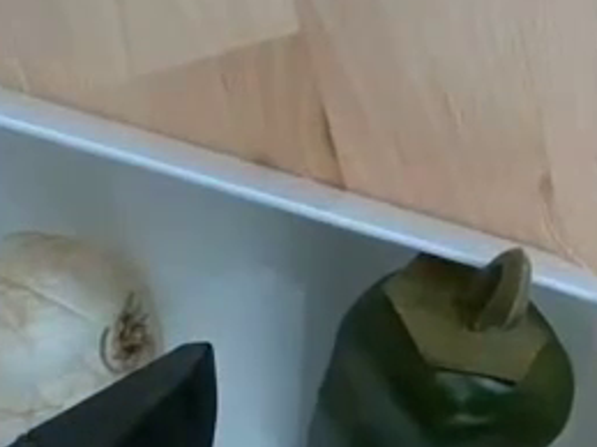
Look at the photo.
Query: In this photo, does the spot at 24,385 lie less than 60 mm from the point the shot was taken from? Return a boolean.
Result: False
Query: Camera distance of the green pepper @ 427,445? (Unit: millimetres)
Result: About 113 mm
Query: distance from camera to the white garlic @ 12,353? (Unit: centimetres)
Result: About 12.6 cm
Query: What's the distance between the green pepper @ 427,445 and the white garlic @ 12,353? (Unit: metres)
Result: About 0.068 m
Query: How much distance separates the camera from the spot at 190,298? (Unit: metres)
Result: About 0.177 m
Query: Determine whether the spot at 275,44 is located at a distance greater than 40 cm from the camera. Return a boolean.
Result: False
